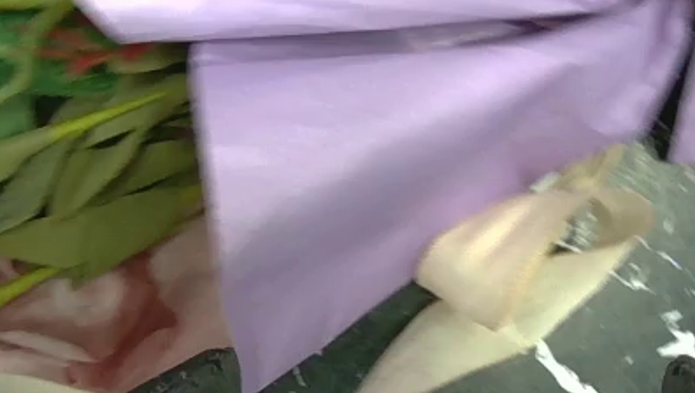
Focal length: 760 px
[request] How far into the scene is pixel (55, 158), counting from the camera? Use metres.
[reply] I'd say 0.171 metres.
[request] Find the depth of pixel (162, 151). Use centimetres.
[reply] Maybe 18.5 centimetres.
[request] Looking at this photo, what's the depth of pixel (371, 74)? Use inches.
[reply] The camera is 6.3 inches from pixel (371, 74).
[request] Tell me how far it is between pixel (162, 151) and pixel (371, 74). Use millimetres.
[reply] Just about 56 millimetres.
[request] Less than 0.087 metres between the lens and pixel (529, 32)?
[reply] no
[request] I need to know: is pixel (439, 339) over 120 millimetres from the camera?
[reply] yes
